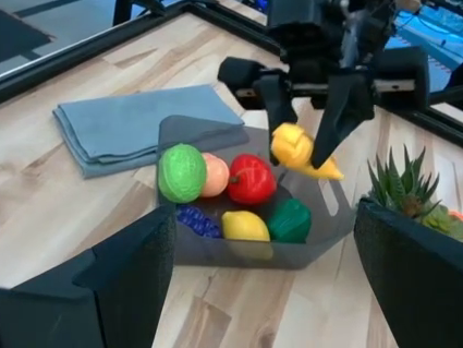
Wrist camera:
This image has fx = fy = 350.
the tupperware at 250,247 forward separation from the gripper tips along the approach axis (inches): 7
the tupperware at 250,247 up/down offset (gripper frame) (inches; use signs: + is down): +5
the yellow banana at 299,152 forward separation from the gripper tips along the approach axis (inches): 7
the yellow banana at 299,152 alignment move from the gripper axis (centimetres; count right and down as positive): (+4, +4)
